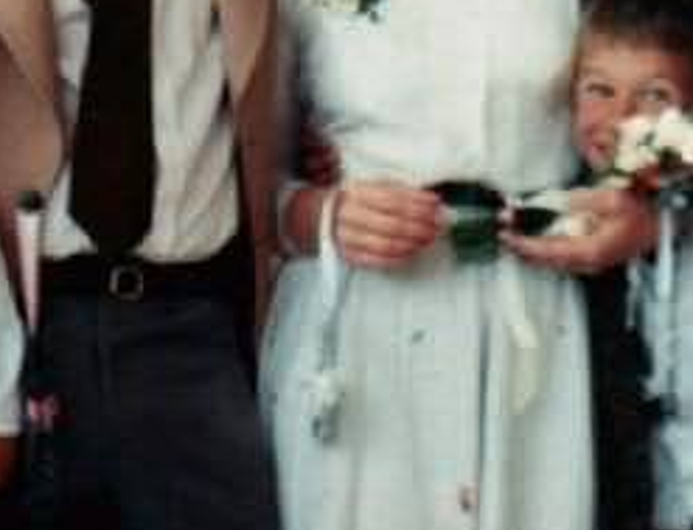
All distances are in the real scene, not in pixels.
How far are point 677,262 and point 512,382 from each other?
0.27 m

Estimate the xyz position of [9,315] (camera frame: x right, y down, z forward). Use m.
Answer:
(-0.41, 0.06, 3.16)

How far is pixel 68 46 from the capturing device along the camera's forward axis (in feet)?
10.8

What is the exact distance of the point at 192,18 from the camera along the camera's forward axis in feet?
10.9

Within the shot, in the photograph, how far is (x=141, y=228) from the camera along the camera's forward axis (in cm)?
329

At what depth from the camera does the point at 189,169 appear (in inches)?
130

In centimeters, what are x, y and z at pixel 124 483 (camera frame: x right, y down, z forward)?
(-28, 28, 333)

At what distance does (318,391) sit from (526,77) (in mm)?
479

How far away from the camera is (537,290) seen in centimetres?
338

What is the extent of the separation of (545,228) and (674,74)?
25cm

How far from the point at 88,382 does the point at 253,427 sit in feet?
0.77

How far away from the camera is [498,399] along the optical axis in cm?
334

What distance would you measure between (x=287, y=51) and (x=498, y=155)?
0.32 metres

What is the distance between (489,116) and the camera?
334 centimetres

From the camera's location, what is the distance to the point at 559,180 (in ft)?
11.1

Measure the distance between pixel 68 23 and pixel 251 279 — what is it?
0.43 meters

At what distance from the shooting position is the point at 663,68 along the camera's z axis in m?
3.25

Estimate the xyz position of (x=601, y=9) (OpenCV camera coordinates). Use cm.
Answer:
(32, -32, 329)
